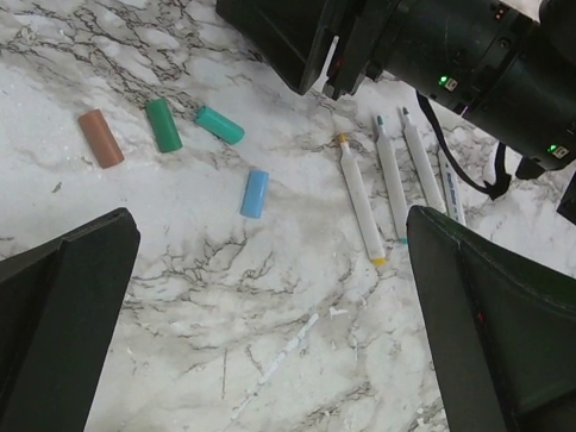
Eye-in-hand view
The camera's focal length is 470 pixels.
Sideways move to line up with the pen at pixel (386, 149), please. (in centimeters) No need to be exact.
I'd say 8 cm right.
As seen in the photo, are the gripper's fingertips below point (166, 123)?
Yes.
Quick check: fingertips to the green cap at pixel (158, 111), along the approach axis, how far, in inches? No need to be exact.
4 in in the pointing direction.
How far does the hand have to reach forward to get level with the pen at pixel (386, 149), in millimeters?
Around 168 mm to go.
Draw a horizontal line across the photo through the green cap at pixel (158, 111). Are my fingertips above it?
No.
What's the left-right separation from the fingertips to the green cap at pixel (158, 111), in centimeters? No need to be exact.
I'd say 7 cm left.
